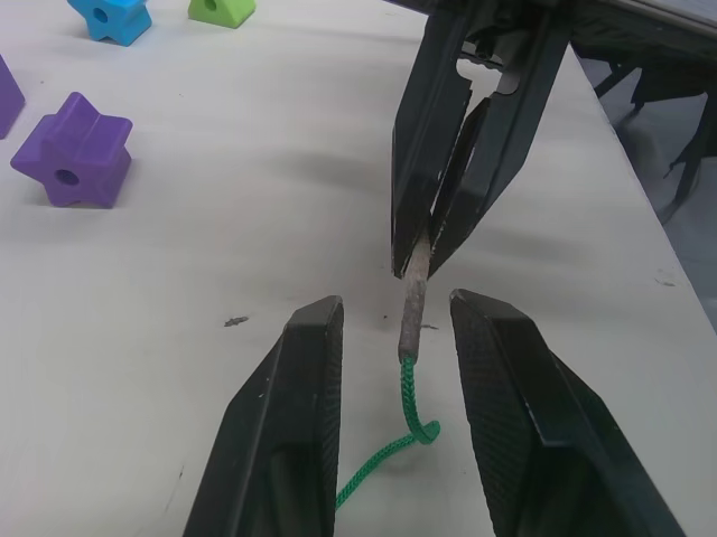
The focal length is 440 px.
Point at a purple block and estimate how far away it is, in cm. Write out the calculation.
Position in the image: (74, 151)
Edges: (50, 204), (99, 113)
Size in the image = √((99 - 50)² + (204 - 113)²) = 103 px
Actual size ≈ 3.8 cm
Distance from the camera = focal length × actual size / size in the image = 440 × 3.8 / 103 = 16.2 cm
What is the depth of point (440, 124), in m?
0.103
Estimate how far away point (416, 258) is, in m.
0.107
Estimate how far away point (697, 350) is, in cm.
14.3
